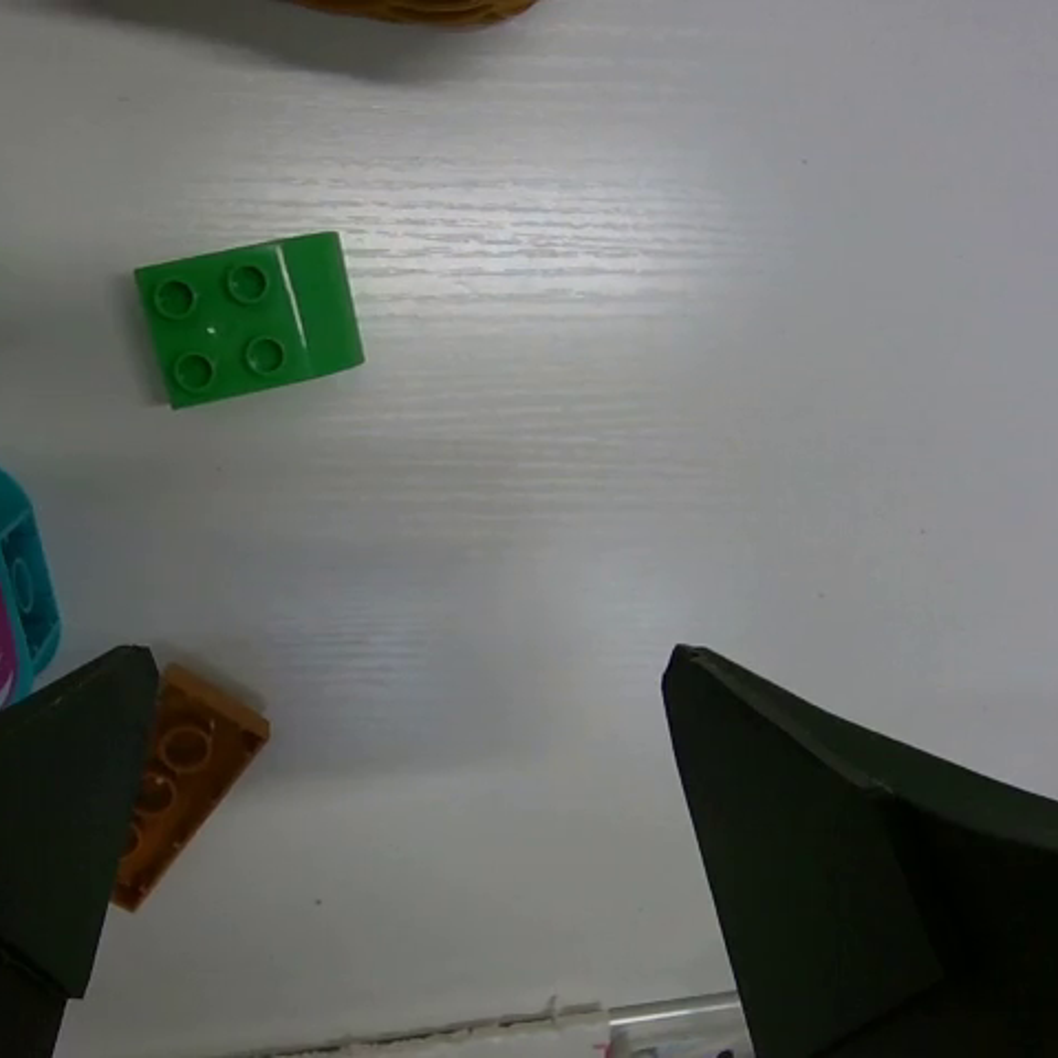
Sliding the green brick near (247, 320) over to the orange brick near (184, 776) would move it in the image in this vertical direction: down.
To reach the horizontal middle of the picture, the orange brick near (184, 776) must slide right.
